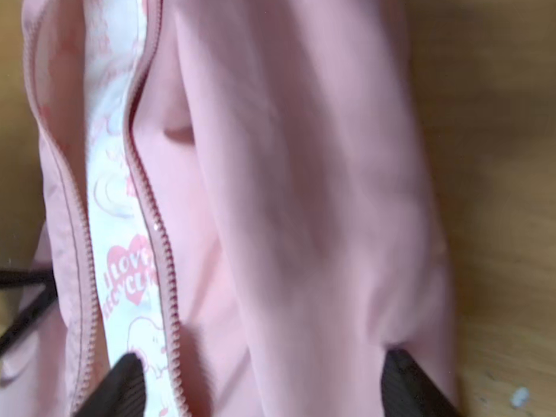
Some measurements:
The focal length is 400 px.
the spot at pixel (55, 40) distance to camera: 22.6 centimeters
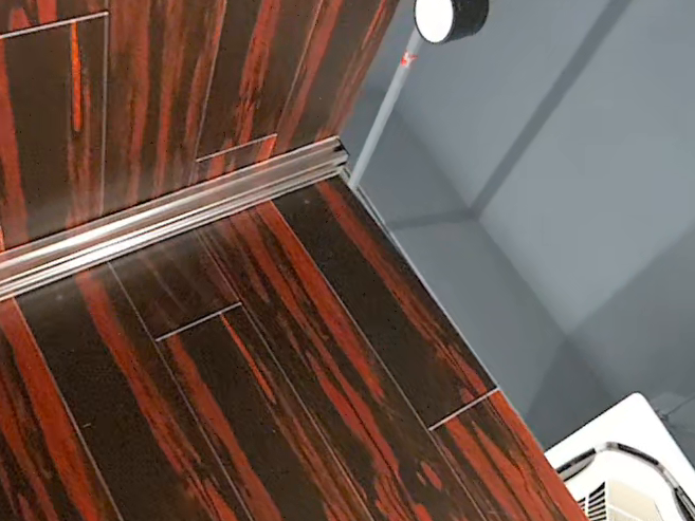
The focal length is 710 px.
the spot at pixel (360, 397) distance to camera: 79.3 centimeters
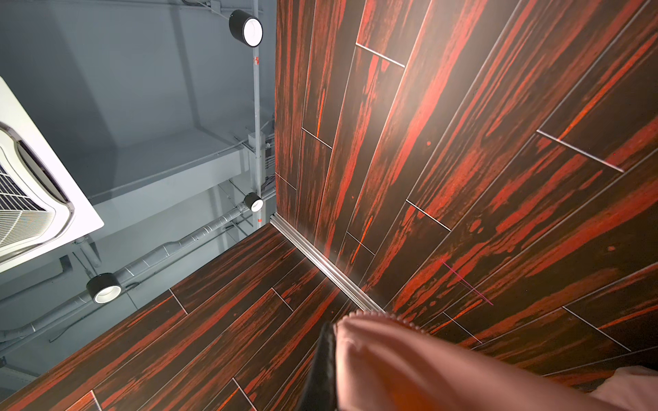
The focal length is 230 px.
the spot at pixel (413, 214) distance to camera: 53.9 centimeters
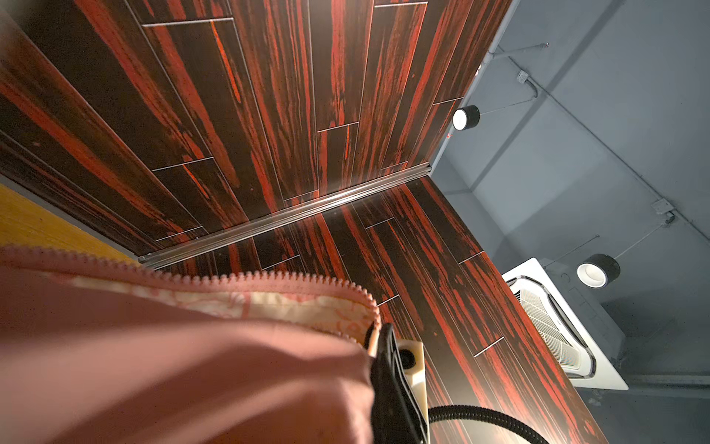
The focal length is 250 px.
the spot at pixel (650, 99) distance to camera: 171.8 centimeters
